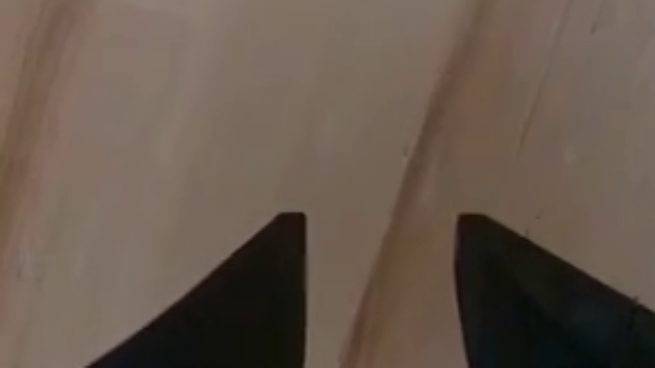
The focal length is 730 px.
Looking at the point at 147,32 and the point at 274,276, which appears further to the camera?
the point at 147,32

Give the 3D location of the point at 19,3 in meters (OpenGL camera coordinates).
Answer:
(-0.063, 0.037, -0.146)

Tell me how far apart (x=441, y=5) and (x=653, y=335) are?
0.077 metres

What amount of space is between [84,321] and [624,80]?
114mm

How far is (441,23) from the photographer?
0.132 meters

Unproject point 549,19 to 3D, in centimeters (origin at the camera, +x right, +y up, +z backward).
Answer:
(4.0, 2.9, -12.8)

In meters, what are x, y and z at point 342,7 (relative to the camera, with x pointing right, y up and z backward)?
(0.003, 0.033, -0.134)

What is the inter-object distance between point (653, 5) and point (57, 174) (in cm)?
11.7

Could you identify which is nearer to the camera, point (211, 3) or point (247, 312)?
point (247, 312)

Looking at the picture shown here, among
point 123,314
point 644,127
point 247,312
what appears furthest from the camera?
point 123,314

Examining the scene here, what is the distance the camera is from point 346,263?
139 millimetres

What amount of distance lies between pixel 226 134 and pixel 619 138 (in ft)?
0.236

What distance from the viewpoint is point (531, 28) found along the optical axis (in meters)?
0.129

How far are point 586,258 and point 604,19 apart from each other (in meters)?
0.042

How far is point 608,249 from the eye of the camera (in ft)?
0.428

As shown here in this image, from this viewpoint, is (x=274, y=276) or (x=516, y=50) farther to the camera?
(x=516, y=50)

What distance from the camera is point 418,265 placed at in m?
0.137

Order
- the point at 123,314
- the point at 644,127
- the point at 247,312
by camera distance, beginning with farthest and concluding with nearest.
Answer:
the point at 123,314 → the point at 644,127 → the point at 247,312

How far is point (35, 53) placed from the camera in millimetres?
146

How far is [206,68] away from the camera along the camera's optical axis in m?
0.140

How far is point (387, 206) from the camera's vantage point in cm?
13.7

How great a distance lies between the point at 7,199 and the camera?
15.0 cm

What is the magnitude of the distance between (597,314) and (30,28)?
121 mm
